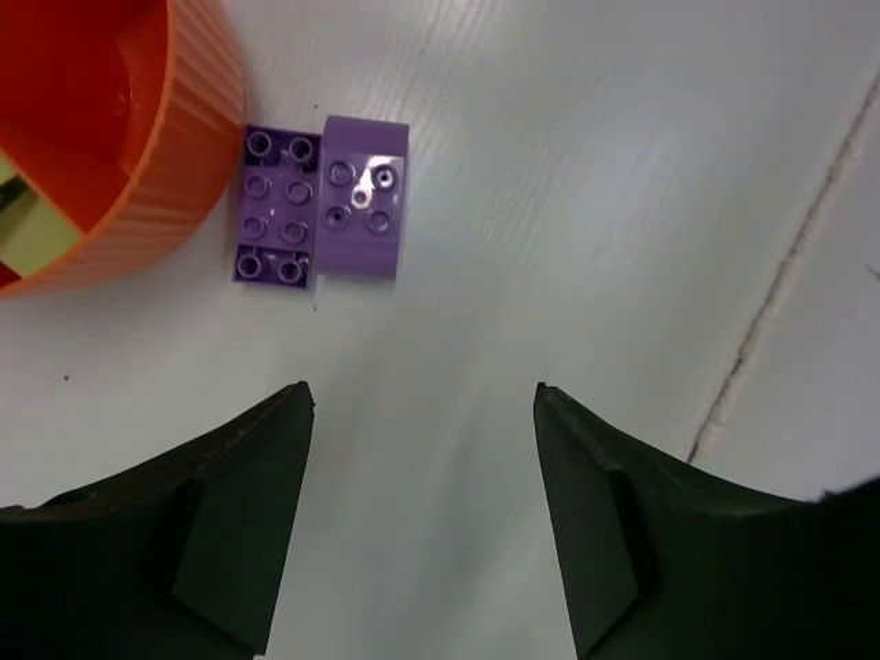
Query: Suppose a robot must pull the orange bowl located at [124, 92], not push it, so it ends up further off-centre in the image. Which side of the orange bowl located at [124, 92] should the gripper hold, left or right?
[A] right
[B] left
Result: B
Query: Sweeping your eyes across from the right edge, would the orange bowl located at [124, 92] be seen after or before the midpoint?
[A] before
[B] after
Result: B
